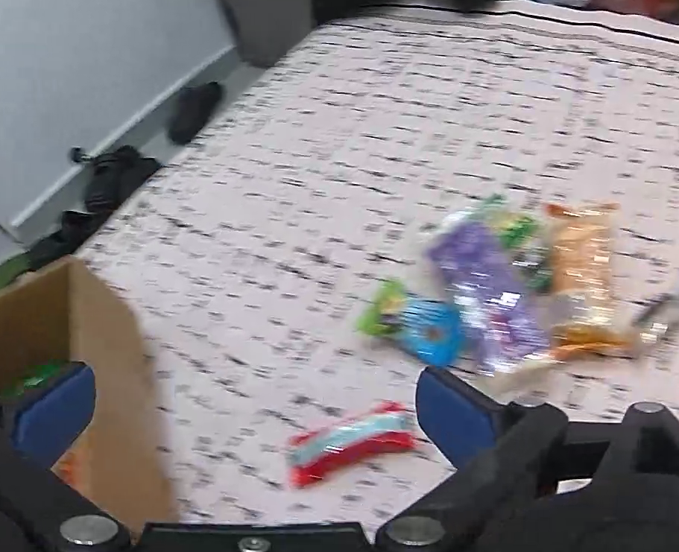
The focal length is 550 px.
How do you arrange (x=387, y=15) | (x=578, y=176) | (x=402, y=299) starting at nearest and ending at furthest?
(x=402, y=299) → (x=578, y=176) → (x=387, y=15)

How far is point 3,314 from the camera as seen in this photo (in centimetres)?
34.4

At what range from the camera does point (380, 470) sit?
0.296 m

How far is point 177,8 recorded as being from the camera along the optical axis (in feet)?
4.744

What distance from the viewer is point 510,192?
40.6 centimetres

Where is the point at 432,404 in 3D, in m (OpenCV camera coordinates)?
(0.021, 0.028, 0.121)

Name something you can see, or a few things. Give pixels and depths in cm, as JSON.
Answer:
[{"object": "purple packet", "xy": [485, 297], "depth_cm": 31.2}, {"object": "box", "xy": [98, 334], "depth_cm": 31.4}, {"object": "red wrapper", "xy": [351, 442], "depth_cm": 29.8}]

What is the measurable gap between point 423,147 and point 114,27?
1220 mm

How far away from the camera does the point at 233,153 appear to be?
53.2 centimetres

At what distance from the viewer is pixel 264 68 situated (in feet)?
5.418

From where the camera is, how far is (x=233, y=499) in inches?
11.96

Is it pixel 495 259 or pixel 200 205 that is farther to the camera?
pixel 200 205

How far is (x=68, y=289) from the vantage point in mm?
346

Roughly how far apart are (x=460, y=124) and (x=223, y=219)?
225mm

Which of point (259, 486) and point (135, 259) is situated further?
point (135, 259)

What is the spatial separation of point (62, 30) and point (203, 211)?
1.076m

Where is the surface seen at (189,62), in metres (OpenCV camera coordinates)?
(-0.441, -0.646, 1.547)
